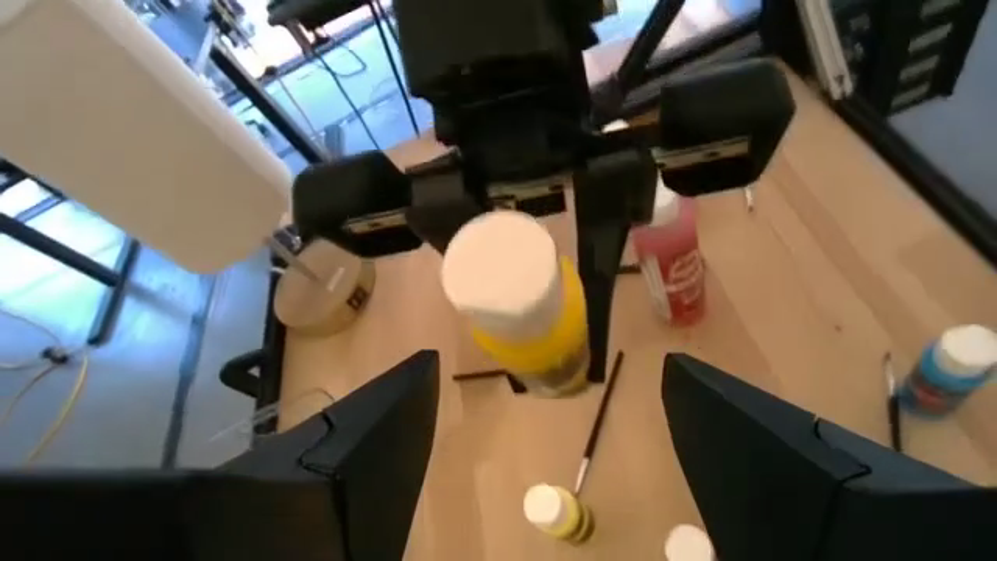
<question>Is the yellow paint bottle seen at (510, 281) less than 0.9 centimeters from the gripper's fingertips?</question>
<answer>No</answer>
